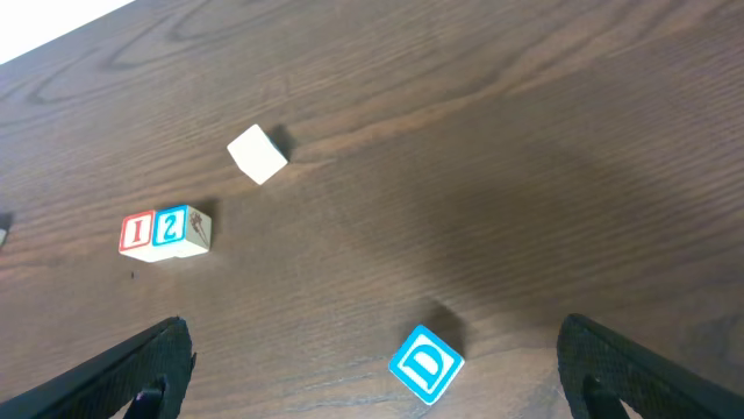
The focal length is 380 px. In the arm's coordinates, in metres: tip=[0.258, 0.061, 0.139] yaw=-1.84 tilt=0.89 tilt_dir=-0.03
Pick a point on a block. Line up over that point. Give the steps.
Block: pixel (427, 362)
Going straight down, the gripper lands at: (433, 364)
Offset right in the picture ≈ -0.003 m
Offset up in the picture ≈ 0.001 m
Picture right, in the arm's axes = (cos(yaw), sin(yaw)) = (cos(-1.84), sin(-1.84)) = (-0.266, -0.964)
Picture up, in the arm's axes = (-sin(yaw), cos(yaw)) = (0.964, -0.266)
Move = offset right × picture right + offset up × picture up = -0.003 × (-0.266, -0.964) + 0.001 × (0.964, -0.266) = (0.002, 0.003) m
Target = tip + move = (0.258, 0.061) + (0.002, 0.003) = (0.260, 0.064) m
Distance to move = √(0.002² + 0.003²) = 0.004 m
Lined up before moving (within 0.02 m)? 0.004 < 0.02, so yes
